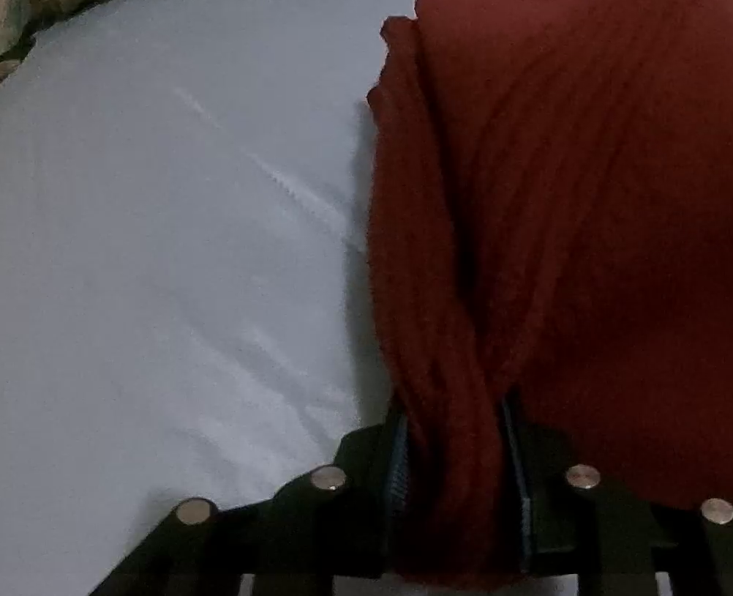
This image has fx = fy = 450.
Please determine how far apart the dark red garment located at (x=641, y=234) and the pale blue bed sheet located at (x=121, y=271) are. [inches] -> 8.7
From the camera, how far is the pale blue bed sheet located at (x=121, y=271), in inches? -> 8.0
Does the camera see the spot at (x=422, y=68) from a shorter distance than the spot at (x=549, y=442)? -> No
